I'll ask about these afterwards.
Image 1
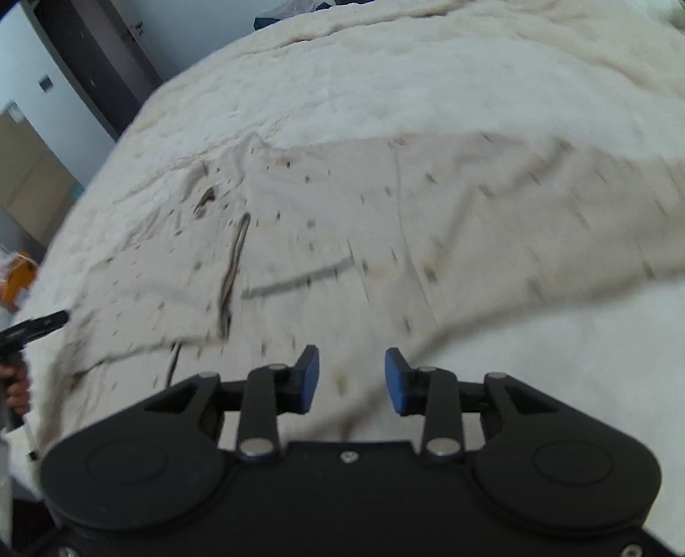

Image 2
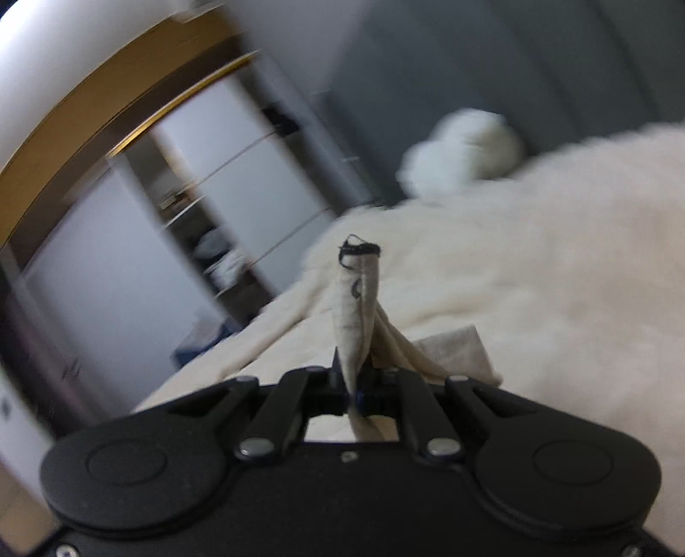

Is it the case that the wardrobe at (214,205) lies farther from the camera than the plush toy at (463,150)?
Yes.
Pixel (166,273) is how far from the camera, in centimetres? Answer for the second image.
Approx. 204.4 cm.
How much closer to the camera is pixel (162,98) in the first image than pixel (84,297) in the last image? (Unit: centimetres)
97.0 cm.
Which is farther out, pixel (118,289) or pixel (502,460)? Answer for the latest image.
Pixel (118,289).
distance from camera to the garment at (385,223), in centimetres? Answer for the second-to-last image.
Approx. 28.6 cm.
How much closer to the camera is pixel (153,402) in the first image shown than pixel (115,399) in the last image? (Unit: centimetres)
196.2 cm.
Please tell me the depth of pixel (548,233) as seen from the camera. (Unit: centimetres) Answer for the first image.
Approx. 22.5 cm.
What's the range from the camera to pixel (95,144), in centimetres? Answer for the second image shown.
Approx. 158.1 cm.
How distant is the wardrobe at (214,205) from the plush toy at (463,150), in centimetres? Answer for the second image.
Approx. 167.2 cm.
